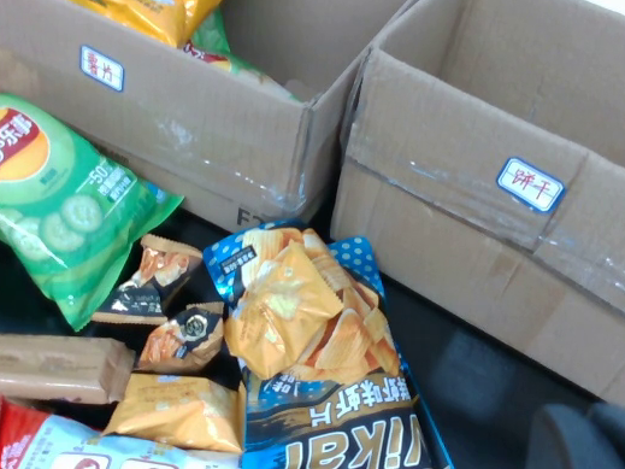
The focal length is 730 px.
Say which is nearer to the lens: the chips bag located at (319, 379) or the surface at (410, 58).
The chips bag located at (319, 379).
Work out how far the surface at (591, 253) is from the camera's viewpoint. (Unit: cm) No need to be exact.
46 cm.
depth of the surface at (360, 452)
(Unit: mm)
432 mm.
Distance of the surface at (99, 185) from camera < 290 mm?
Nope.
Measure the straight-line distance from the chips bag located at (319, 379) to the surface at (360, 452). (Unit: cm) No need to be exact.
6 cm.
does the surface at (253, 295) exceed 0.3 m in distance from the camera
Yep.
